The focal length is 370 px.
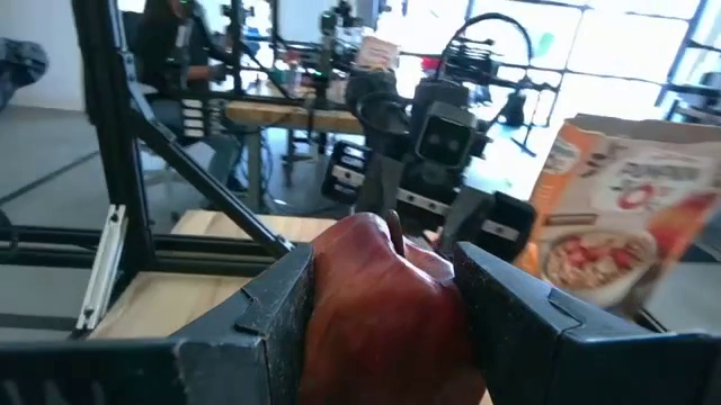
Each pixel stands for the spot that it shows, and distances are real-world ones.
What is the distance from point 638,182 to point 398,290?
438 mm

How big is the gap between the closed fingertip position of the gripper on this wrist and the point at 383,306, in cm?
2.9

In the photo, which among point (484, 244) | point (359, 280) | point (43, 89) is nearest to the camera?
point (359, 280)

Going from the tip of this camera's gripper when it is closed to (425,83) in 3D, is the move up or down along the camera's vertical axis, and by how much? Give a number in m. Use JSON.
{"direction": "up", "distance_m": 0.137}

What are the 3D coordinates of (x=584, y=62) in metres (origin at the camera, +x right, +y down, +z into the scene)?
(2.569, -1.573, 4.139)

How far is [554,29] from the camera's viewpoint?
13.580ft

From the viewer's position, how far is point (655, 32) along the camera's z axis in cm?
368.6

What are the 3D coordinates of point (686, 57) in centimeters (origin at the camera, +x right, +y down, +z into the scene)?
(318.4, -138.5, 353.2)

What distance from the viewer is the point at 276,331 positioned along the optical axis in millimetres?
67

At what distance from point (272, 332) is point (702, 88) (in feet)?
14.12

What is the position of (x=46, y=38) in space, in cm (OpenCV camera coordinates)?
(-291.6, -152.5, 343.0)

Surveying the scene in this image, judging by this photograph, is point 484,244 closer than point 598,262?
Yes

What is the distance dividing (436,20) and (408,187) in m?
4.39

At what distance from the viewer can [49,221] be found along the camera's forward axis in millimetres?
2169

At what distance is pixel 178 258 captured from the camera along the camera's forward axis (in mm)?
546

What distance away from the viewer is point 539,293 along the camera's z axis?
77 mm

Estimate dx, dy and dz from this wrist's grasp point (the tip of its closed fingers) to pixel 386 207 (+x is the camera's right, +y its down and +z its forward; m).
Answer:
(0.011, -0.014, 0.159)

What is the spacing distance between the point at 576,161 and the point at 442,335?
0.37m

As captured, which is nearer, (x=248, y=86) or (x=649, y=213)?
(x=649, y=213)

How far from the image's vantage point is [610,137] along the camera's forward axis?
1.183 ft

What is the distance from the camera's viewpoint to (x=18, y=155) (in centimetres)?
292.0

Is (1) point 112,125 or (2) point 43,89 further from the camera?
(2) point 43,89

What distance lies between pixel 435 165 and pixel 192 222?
19.41 inches

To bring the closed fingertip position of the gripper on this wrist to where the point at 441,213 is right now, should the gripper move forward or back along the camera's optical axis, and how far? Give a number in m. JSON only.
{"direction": "forward", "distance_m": 0.212}

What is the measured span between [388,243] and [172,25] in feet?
6.12

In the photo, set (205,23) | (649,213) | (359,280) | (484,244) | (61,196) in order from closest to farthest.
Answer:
1. (359,280)
2. (484,244)
3. (649,213)
4. (205,23)
5. (61,196)

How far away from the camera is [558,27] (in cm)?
412.1
